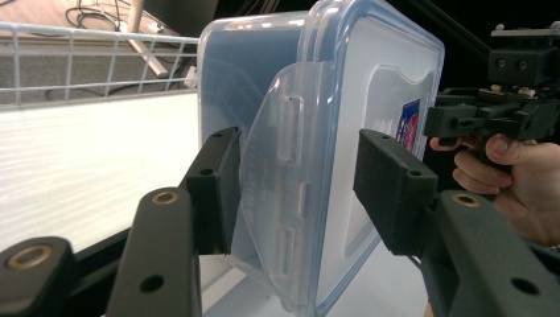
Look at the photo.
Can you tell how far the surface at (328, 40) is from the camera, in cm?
10.6 centimetres
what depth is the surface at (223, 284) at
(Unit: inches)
13.9 inches
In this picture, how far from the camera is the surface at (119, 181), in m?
0.385 metres
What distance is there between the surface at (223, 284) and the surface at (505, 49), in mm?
388 millimetres
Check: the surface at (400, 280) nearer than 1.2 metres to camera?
yep
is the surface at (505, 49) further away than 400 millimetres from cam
nope
